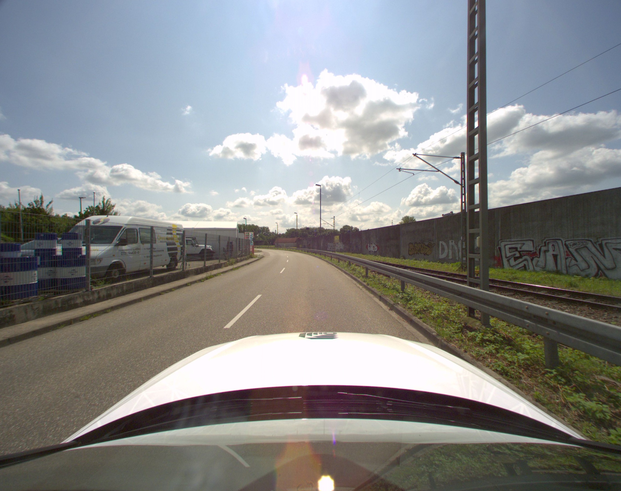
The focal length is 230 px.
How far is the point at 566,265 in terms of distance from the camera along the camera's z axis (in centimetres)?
1181

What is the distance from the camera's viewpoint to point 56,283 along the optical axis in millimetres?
5989

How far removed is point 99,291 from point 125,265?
2411mm

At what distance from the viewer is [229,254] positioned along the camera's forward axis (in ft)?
61.2

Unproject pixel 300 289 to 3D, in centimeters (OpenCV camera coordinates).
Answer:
(-48, 149, 776)

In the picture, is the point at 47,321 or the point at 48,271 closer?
the point at 47,321

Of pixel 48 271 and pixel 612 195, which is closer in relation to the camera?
pixel 48 271

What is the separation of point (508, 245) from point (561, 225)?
2.86 metres

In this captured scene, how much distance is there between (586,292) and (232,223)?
24585mm

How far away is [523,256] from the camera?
13.8m

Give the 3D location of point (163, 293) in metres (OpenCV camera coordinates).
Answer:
(-5.08, 1.63, 7.81)

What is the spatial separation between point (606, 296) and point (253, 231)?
35029 millimetres

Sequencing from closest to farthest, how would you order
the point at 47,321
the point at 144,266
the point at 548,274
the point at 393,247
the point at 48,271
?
the point at 47,321
the point at 48,271
the point at 144,266
the point at 548,274
the point at 393,247

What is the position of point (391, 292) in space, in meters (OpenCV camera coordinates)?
(2.11, 1.31, 6.42)

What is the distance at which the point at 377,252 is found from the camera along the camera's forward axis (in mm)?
33247

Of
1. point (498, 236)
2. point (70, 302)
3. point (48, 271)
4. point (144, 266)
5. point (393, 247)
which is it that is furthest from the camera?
point (393, 247)

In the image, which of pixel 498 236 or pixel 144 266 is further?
pixel 498 236

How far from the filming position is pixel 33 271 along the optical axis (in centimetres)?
519

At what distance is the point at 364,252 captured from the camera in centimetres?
3806

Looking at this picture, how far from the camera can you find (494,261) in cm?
1560

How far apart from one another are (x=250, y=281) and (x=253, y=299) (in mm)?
3458

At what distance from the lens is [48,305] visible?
5.14m

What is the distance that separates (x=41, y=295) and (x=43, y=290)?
0.60m
